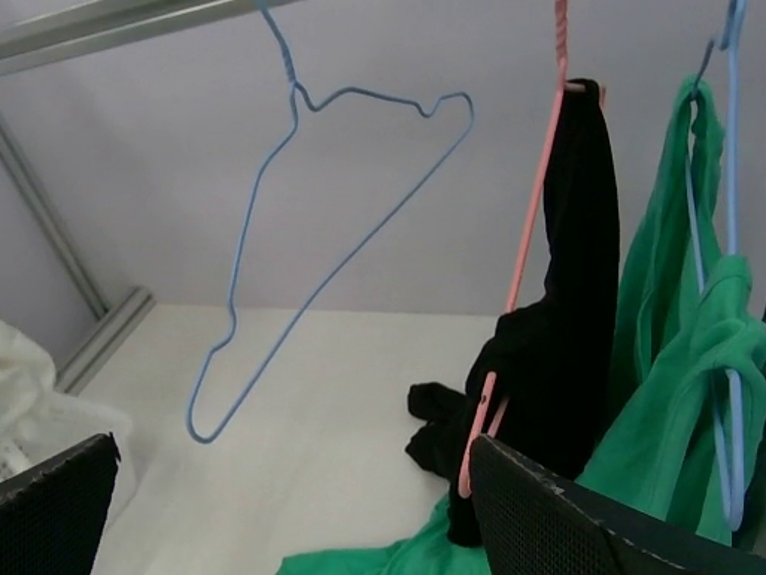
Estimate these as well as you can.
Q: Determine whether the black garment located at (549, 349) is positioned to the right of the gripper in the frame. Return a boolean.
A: True
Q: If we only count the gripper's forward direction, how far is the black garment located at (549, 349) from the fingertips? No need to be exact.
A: 20 centimeters in the pointing direction.
